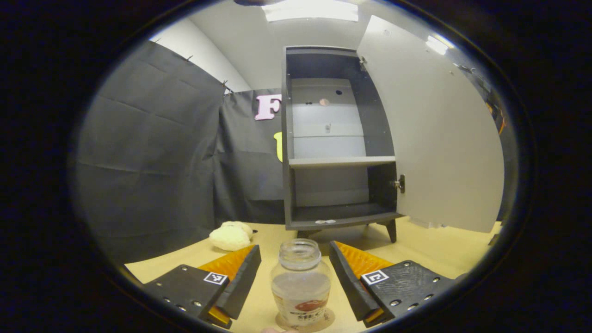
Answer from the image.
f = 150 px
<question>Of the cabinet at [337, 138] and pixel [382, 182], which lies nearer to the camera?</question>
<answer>Pixel [382, 182]</answer>
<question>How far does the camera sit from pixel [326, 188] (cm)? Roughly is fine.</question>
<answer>28 centimetres</answer>
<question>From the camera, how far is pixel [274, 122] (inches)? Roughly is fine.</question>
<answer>19 inches</answer>
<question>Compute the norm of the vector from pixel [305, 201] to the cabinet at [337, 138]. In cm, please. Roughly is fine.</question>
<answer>15 centimetres</answer>
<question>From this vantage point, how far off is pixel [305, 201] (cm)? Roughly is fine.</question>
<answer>28 centimetres</answer>
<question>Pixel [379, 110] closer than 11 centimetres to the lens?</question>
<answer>Nope</answer>
